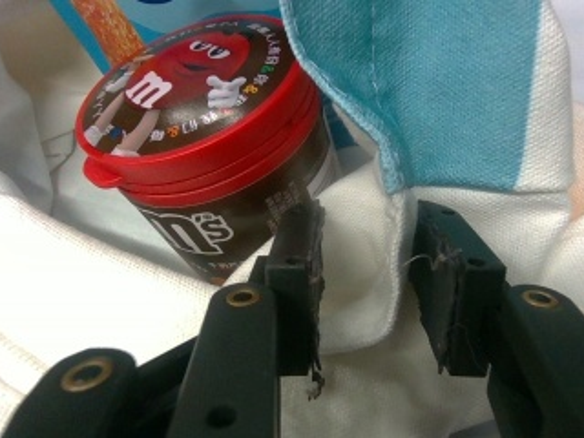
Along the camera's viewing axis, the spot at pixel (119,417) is 50 mm out.
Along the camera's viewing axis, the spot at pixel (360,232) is 93 mm out.
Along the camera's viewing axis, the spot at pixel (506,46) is 83 mm out.
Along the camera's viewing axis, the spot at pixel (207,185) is 97 mm out.
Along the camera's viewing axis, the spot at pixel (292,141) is 101 mm out.
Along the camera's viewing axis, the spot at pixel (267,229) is 110 mm out.
